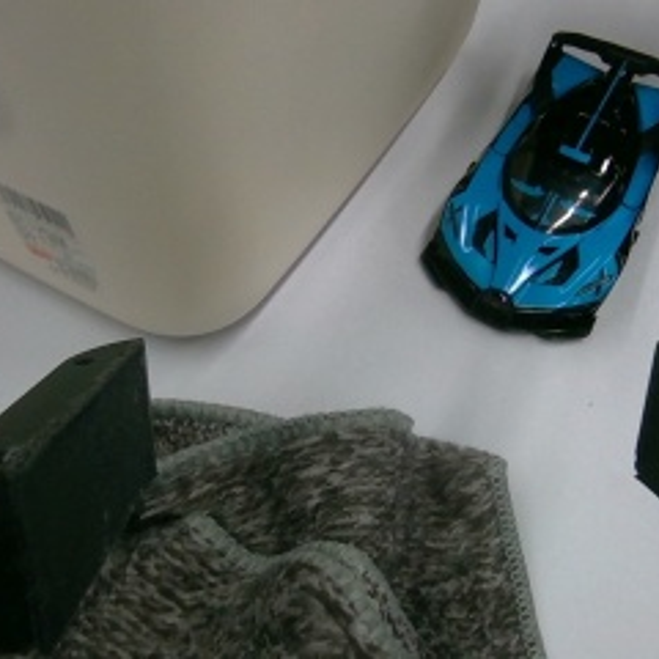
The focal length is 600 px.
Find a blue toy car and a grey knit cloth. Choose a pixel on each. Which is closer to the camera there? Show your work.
Blue toy car: at (525, 251), depth ≈ 21.1 cm
Grey knit cloth: at (319, 542), depth ≈ 13.7 cm
Comparison: 13.7 < 21.1
Answer: grey knit cloth
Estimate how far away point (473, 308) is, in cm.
21.7
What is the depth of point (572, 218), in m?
0.218
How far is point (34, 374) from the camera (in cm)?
19.7
